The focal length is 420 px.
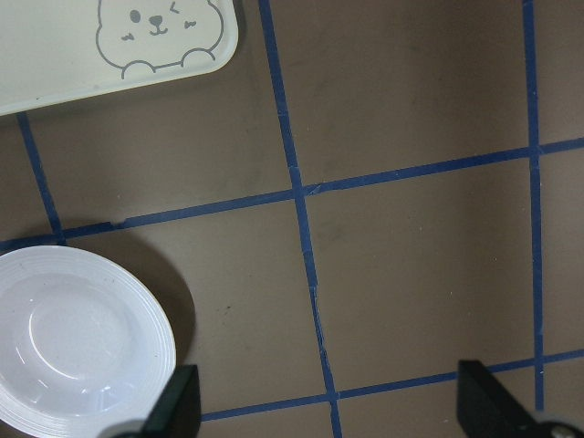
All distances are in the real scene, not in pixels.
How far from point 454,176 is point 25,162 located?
42.2cm

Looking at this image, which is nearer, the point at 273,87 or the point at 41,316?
the point at 273,87

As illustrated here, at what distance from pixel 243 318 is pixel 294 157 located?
7.16 inches

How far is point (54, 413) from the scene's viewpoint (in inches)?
17.79

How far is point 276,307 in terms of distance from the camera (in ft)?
1.48

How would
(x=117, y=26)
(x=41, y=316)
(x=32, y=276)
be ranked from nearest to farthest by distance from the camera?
1. (x=117, y=26)
2. (x=32, y=276)
3. (x=41, y=316)

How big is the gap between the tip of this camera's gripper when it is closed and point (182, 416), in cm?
5.7

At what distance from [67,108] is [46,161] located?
57 mm

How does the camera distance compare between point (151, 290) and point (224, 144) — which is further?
point (151, 290)

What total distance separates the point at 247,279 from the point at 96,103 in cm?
22.5

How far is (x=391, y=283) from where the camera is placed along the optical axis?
0.45m

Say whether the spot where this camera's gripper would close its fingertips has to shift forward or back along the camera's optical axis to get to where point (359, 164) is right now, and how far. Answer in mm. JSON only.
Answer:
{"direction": "forward", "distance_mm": 257}

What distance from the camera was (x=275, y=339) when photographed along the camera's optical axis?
1.514 feet

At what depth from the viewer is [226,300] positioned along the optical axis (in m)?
0.45

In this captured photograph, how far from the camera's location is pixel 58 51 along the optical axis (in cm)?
38.2

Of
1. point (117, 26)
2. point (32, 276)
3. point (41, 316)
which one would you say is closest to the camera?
point (117, 26)

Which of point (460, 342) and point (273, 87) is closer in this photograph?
point (273, 87)

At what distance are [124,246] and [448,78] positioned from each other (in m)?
0.36

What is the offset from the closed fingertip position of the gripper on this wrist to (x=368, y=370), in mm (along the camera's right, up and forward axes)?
(69, -114, 315)

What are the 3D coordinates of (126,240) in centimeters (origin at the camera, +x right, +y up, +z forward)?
(-17.4, -2.5, 42.9)

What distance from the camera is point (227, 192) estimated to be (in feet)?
1.38

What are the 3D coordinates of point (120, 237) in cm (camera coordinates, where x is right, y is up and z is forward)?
(-17.9, -2.2, 42.8)

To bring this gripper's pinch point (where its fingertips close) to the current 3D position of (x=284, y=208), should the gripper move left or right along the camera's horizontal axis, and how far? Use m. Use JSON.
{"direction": "left", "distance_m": 0.024}

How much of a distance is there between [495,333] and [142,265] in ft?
1.28

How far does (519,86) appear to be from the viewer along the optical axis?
1.317 ft

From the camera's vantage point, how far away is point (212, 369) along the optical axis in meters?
0.47

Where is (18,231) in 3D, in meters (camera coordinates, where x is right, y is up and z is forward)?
(-0.282, -0.015, 0.424)
